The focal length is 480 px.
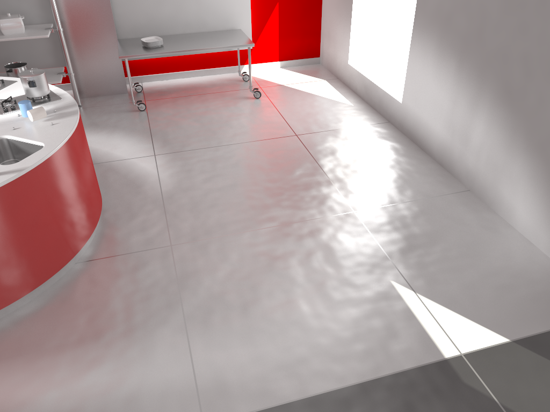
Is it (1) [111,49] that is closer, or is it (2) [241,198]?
(2) [241,198]

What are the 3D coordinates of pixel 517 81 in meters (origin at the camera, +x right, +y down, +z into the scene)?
(1.76, -0.90, 3.45)

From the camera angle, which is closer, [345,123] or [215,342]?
[215,342]

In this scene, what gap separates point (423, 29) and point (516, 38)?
1206 millimetres

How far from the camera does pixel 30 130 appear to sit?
326cm

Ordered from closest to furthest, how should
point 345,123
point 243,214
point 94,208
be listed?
point 94,208 < point 243,214 < point 345,123

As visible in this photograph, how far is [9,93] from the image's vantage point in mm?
3824

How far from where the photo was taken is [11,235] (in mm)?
2836

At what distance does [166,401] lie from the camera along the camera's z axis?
2521 millimetres

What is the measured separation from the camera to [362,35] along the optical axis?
6012 millimetres

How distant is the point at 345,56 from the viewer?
6.21 m

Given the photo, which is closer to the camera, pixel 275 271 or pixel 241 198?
pixel 275 271

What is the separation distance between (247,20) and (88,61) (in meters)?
2.06

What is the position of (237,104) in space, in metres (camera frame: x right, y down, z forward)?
(-0.46, -1.24, 5.84)

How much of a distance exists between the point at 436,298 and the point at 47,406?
238 cm

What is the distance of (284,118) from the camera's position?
5.50 metres

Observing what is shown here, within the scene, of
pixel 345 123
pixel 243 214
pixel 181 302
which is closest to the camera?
pixel 181 302

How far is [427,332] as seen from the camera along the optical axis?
288cm

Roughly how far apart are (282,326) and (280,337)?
0.08 meters

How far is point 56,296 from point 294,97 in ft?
12.6

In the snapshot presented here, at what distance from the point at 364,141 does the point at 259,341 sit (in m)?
2.81

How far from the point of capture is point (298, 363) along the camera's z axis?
271 cm

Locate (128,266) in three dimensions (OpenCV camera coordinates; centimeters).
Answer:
(-105, 44, 341)
